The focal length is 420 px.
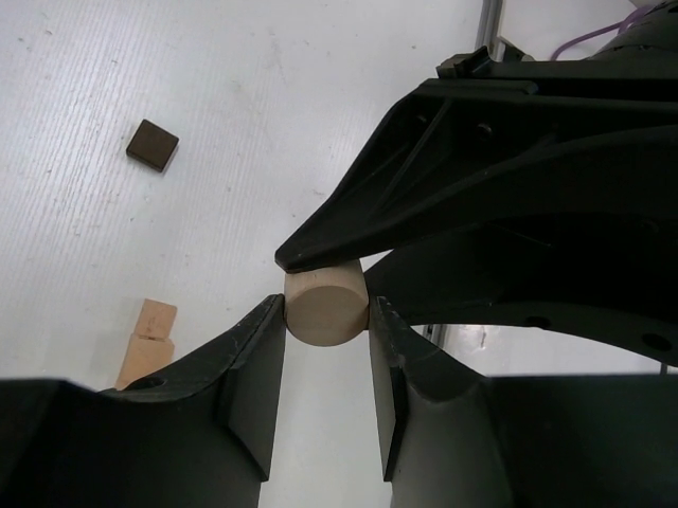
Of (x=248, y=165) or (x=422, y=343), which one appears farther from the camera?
(x=248, y=165)

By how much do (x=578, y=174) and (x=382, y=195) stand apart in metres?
0.058

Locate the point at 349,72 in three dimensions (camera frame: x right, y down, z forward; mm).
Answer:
(7, -191, 421)

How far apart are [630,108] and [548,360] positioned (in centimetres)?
53.3

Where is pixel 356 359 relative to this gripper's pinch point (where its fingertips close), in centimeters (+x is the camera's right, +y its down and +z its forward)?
(2.1, 8.5, 27.3)

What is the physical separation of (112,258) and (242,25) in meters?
0.233

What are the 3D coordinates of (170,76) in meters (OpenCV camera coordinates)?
(-0.143, -0.152, 0.341)

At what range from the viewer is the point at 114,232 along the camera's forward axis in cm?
32.2

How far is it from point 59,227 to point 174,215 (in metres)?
0.081

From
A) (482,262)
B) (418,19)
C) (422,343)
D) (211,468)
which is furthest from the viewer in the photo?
(418,19)

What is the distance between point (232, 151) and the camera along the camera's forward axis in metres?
0.365

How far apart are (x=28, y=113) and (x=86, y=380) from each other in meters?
0.200

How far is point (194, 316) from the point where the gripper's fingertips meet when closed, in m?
0.234

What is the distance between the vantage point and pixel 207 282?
1.162 ft

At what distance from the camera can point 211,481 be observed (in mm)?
69

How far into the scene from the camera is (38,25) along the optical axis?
300 millimetres

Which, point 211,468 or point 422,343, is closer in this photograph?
point 211,468

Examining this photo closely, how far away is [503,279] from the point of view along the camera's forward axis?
146 mm

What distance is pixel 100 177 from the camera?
317 millimetres

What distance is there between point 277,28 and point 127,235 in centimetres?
23.3

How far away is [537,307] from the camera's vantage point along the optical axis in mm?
138

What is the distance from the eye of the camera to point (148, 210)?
1.093ft

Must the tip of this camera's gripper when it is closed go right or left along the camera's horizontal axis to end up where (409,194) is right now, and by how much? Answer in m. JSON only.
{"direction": "right", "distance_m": 0.028}

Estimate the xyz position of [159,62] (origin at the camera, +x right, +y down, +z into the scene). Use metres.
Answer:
(-0.150, -0.162, 0.338)

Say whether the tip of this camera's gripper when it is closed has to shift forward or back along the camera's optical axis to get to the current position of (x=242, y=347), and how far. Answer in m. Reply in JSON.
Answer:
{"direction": "back", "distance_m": 0.054}

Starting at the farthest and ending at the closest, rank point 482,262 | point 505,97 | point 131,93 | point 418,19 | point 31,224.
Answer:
1. point 418,19
2. point 131,93
3. point 31,224
4. point 482,262
5. point 505,97

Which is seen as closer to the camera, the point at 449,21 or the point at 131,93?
the point at 131,93
